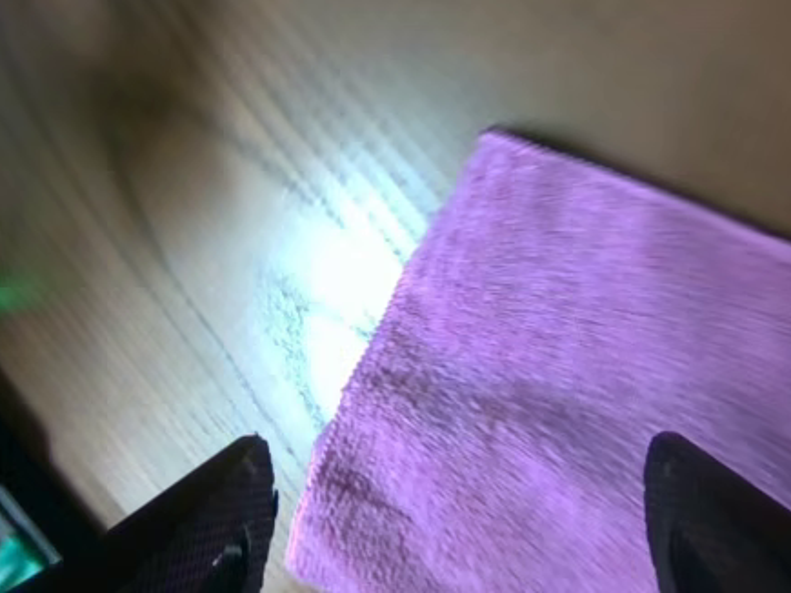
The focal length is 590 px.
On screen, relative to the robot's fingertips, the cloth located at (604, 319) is higher.
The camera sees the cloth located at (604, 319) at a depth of 0.184 m.
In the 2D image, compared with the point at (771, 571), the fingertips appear higher.
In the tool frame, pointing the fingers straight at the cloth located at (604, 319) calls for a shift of 0.047 m right and 0.021 m down.
